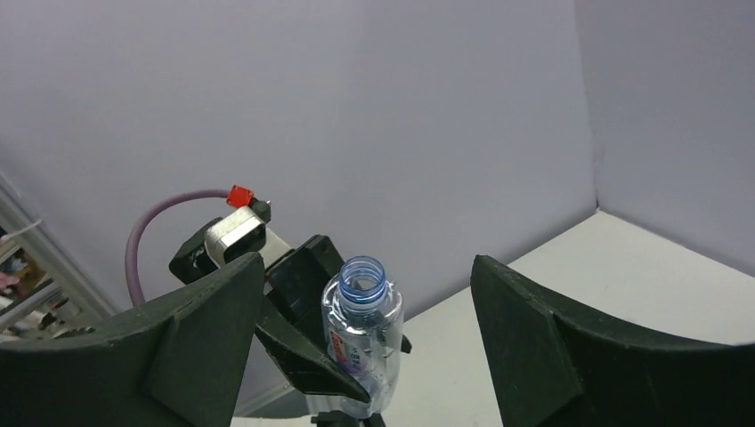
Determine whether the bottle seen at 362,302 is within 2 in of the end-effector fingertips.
no

